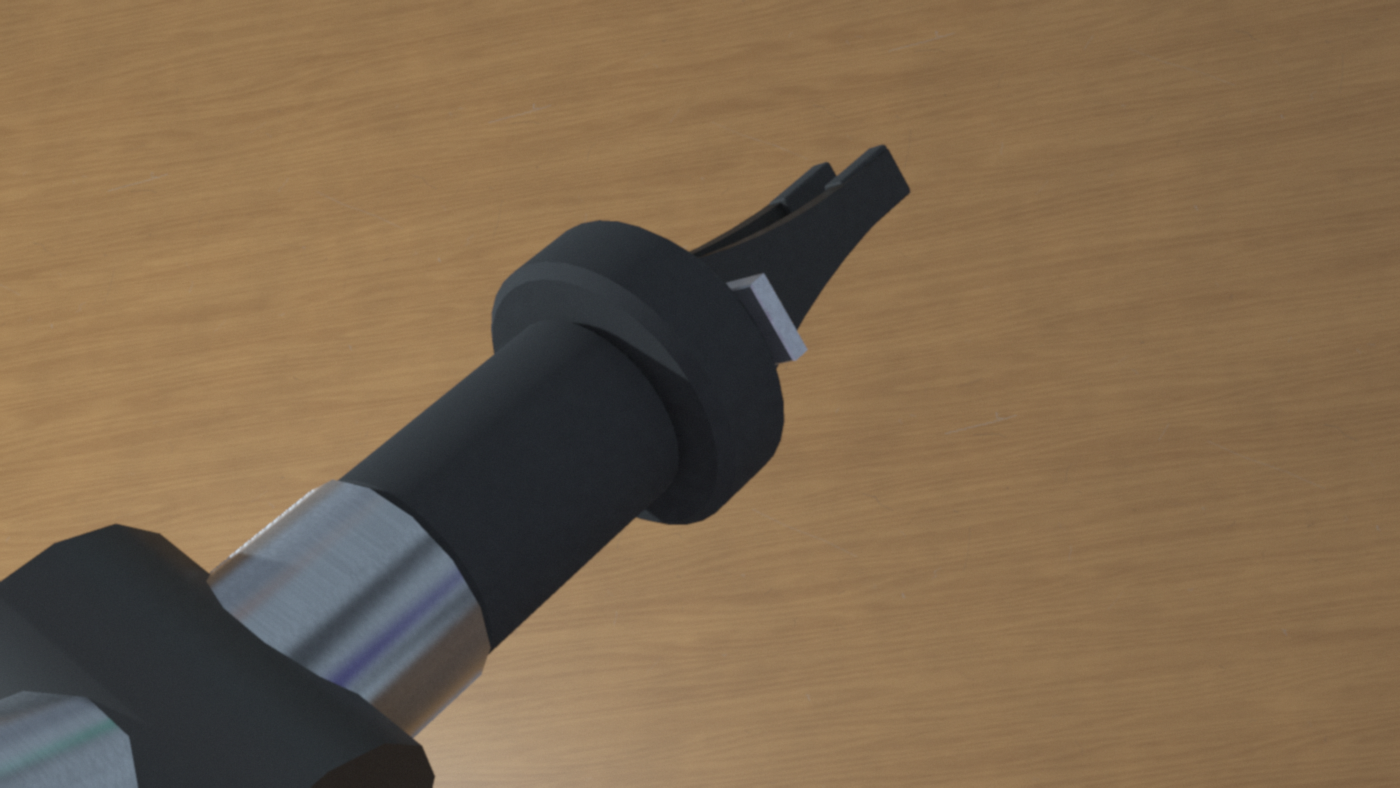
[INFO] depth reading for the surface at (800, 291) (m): 0.56
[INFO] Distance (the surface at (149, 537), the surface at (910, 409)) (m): 1.05
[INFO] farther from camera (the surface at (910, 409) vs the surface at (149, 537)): surface at (910, 409)
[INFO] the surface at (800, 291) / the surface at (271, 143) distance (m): 1.18
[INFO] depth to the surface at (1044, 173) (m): 1.52
